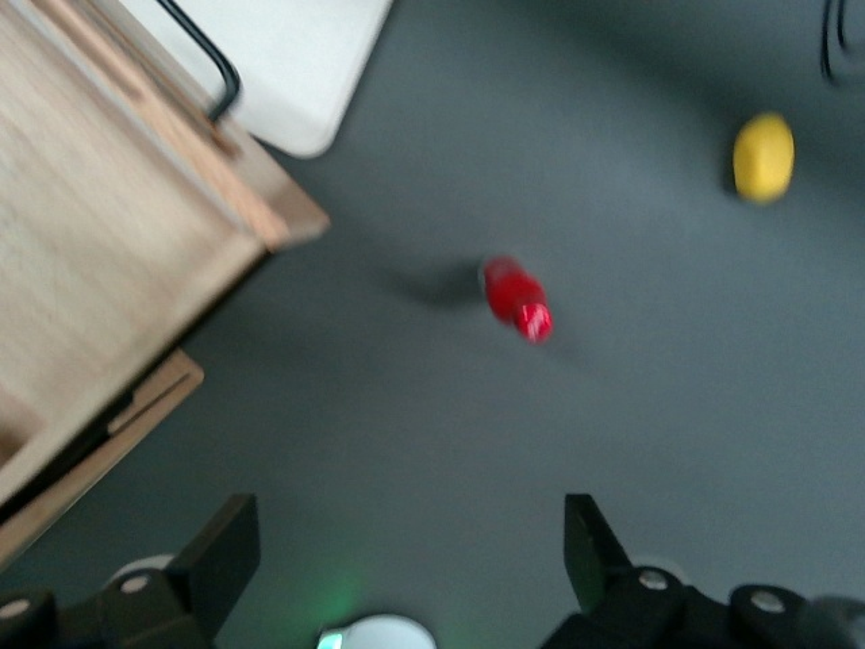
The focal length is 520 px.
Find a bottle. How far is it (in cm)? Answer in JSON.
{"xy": [515, 294], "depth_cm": 44.5}
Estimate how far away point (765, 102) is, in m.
0.550
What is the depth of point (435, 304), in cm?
59.8
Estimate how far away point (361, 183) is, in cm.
55.7
